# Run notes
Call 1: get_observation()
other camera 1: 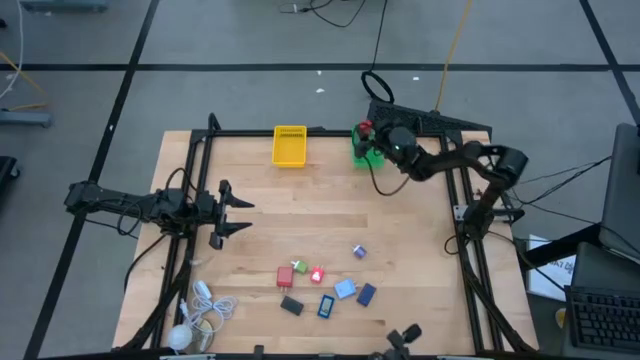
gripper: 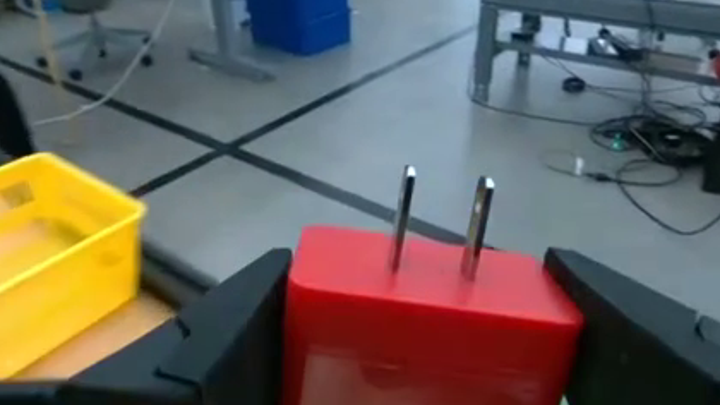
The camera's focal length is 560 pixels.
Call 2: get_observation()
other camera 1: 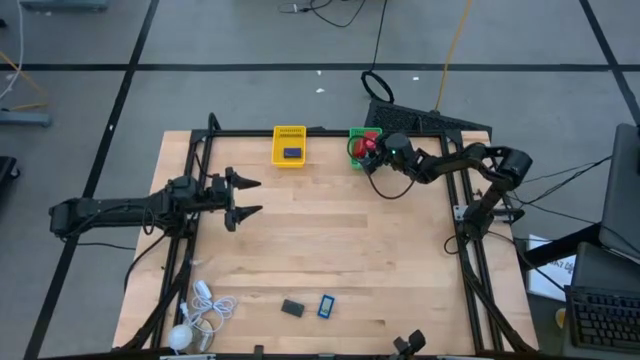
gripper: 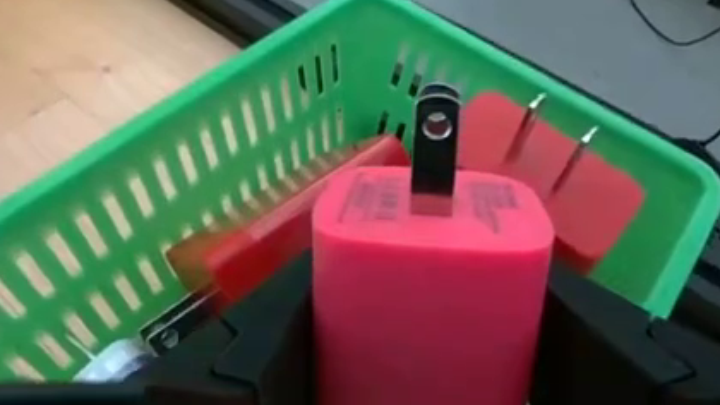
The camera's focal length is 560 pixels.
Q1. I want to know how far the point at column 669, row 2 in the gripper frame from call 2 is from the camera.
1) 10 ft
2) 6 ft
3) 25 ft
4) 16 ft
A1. 2)

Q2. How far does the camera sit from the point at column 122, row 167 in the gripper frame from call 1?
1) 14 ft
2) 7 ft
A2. 2)

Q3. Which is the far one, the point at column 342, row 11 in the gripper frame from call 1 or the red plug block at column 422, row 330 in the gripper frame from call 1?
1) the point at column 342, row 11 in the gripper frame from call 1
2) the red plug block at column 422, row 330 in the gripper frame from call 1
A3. 1)

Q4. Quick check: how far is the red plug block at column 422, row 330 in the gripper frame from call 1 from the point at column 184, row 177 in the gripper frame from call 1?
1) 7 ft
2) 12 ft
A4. 1)

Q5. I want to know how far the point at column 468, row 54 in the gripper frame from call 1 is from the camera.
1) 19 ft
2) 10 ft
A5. 2)

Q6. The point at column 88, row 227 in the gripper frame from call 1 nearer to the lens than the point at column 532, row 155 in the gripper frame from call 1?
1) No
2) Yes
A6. 2)

